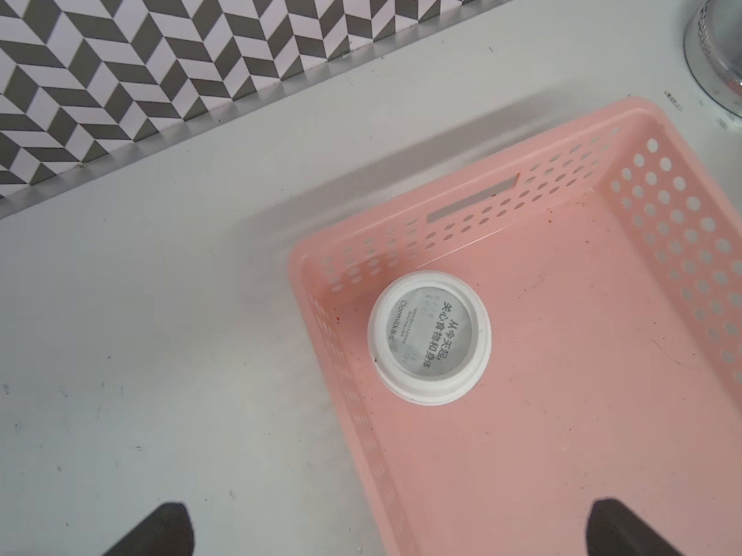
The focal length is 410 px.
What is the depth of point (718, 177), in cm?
34.3
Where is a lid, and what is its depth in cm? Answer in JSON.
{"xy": [429, 320], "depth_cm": 24.3}
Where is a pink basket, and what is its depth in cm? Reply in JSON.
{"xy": [669, 389], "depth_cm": 29.2}
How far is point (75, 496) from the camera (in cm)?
29.4
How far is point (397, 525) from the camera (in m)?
0.23
